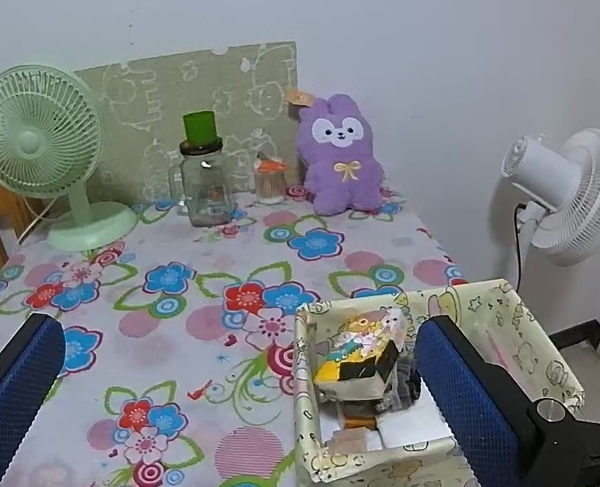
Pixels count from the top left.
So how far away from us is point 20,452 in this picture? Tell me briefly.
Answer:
The depth of point 20,452 is 30.2cm.
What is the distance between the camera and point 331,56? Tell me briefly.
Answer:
The camera depth at point 331,56 is 73.2cm.
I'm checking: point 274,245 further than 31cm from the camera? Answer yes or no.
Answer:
yes
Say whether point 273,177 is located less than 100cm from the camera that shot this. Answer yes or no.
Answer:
yes
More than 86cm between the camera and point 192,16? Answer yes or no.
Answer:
no
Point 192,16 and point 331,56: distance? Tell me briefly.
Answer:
The distance separating point 192,16 and point 331,56 is roughly 26.5cm.
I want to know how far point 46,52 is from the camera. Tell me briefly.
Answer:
In this image, the depth of point 46,52 is roughly 63.8cm.
